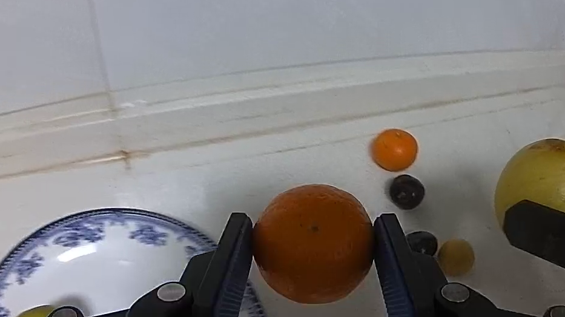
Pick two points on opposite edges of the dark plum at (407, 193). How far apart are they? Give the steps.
Actual size ≈ 3.2 cm
Edge pixels: (392, 178), (419, 205)
Apparent size = √((419 - 392)² + (205 - 178)²) = 38 px
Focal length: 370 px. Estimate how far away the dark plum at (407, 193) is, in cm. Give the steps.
Distance = focal length · actual size / apparent size = 370 · 3.2 / 38 = 31.2 cm
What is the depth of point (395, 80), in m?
0.388
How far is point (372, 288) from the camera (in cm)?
24.6
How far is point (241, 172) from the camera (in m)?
0.324
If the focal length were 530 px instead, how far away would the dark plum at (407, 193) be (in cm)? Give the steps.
Distance = focal length · actual size / apparent size = 530 · 3.2 / 38 = 44.6 cm
